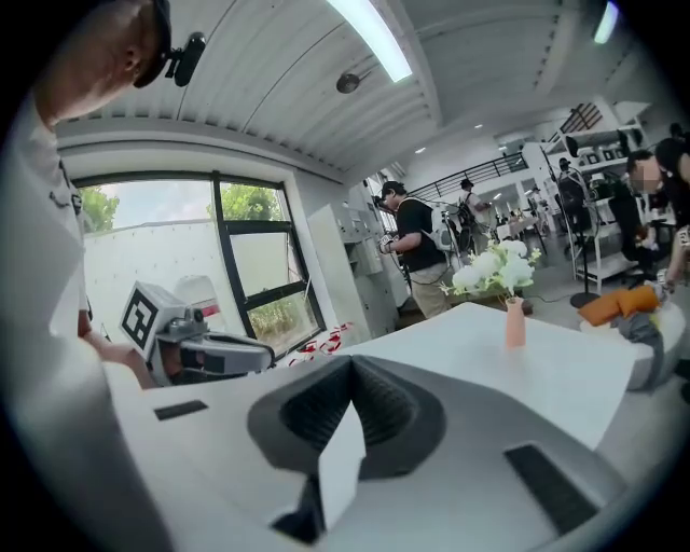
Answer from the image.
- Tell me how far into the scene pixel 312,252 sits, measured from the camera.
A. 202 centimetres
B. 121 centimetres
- A. 202 centimetres
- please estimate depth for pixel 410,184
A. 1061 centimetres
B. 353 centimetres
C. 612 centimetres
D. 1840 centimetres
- C. 612 centimetres
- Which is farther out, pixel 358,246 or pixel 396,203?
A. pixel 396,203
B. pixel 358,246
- B. pixel 358,246
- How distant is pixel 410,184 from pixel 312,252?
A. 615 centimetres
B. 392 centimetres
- A. 615 centimetres
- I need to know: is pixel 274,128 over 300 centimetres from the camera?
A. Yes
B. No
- B. No
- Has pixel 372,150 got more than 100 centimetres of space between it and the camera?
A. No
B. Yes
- B. Yes
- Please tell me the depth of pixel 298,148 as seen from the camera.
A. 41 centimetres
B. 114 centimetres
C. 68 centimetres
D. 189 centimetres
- D. 189 centimetres
